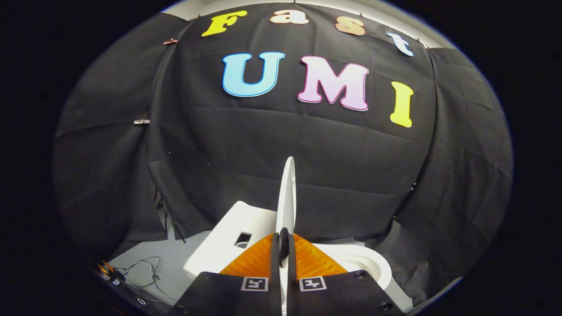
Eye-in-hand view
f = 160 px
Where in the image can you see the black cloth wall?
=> (242, 154)
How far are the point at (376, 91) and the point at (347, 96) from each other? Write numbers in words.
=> seven inches
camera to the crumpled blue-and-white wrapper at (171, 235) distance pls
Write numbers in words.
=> no crumpled blue-and-white wrapper in view
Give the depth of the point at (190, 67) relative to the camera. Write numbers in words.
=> twenty-eight inches
